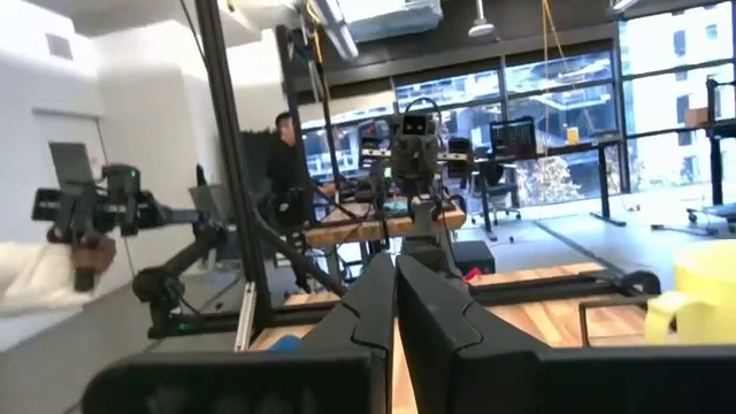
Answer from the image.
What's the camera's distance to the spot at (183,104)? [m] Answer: Approximately 3.950m
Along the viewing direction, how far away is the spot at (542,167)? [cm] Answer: Approximately 458.6cm
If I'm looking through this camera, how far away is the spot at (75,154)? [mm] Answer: Approximately 3748mm
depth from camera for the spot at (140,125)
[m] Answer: Approximately 4.033m
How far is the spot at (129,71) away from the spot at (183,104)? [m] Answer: Approximately 0.701m
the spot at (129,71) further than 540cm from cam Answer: No
